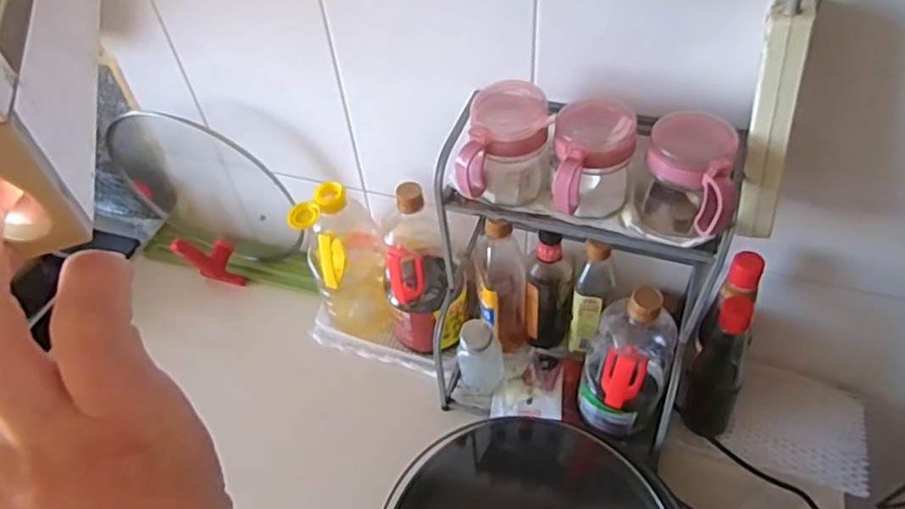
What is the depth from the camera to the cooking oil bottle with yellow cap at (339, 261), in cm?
92.6
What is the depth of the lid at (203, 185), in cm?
103.3
